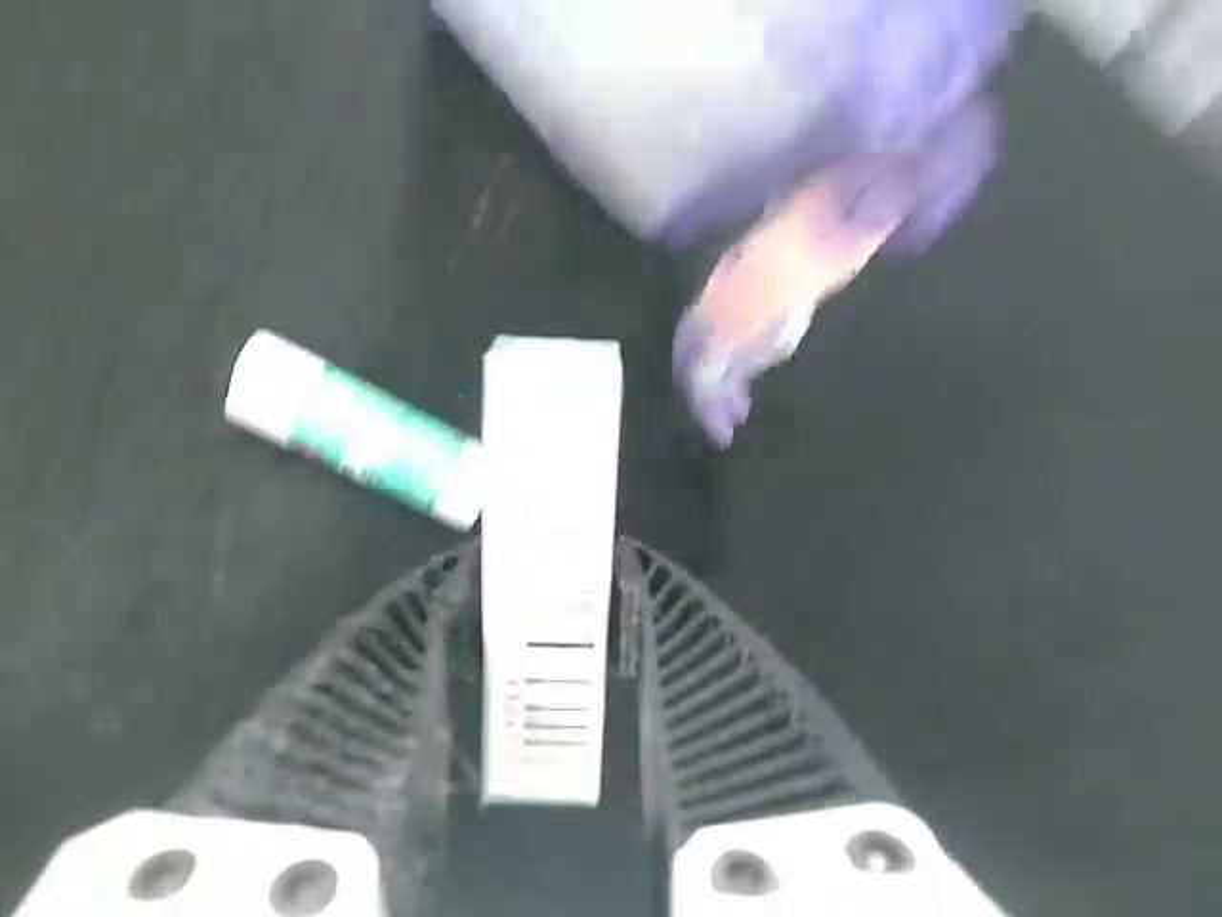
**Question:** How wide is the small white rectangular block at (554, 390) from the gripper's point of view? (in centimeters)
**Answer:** 1.7 centimeters

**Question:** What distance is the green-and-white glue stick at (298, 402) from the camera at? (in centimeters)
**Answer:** 25.9 centimeters

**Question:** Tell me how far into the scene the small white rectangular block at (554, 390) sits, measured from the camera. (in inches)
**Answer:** 4.3 inches

